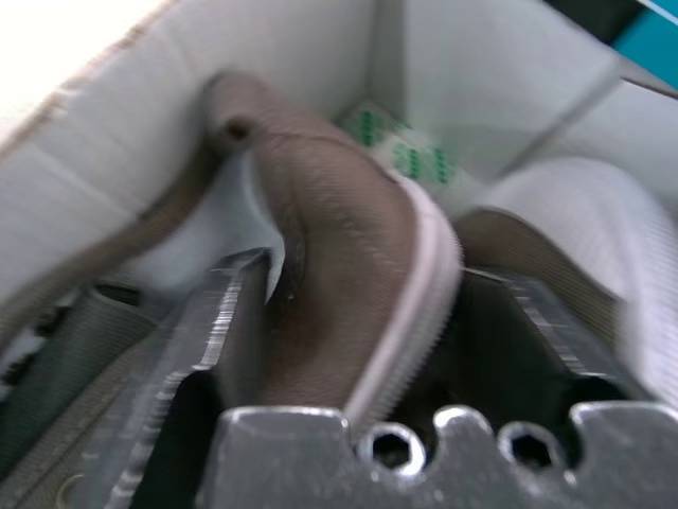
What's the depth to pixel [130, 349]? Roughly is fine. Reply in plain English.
Around 95mm.
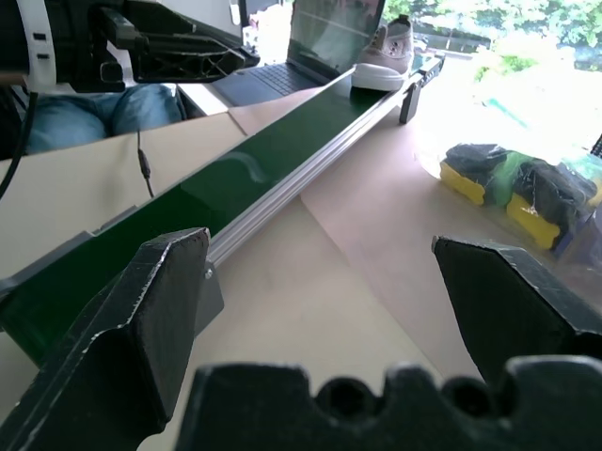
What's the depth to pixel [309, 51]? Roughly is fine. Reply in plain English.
Around 718mm.
